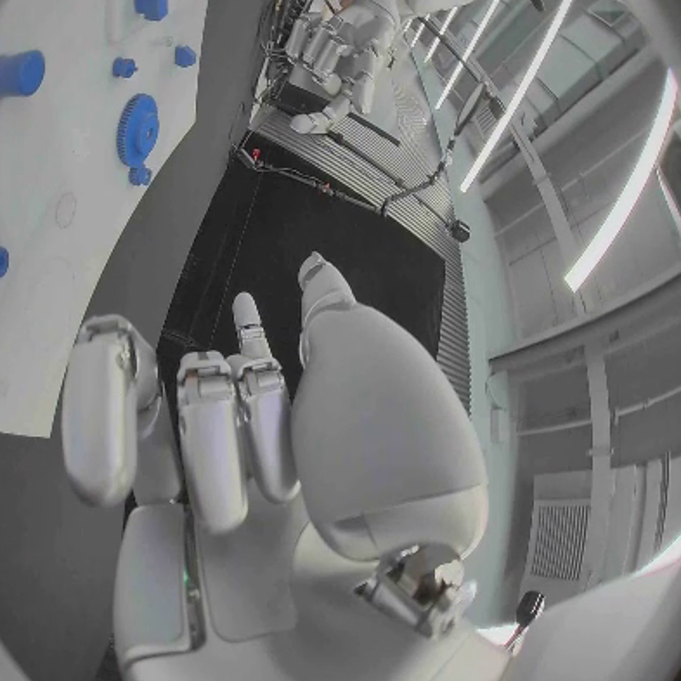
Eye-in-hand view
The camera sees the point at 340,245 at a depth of 1063 mm.
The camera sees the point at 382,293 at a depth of 1162 mm.
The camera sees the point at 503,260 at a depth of 2517 mm.
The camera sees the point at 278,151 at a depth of 863 mm.
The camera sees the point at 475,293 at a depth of 1883 mm.
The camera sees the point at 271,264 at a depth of 892 mm.
